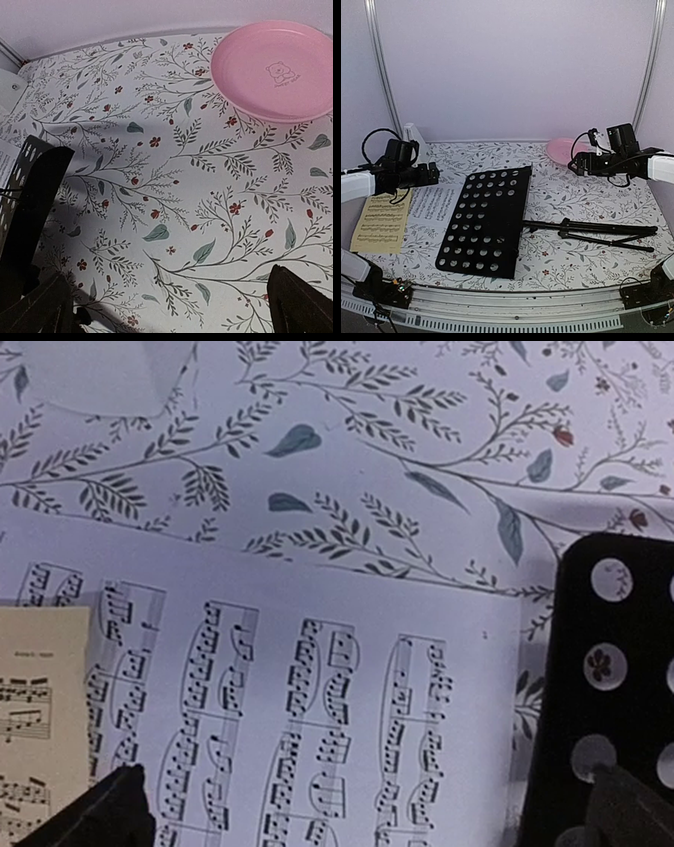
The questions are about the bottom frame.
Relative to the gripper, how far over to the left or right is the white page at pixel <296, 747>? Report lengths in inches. It comes to 1.3 inches left.
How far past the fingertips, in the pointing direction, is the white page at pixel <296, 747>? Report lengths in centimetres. About 9.6 centimetres.
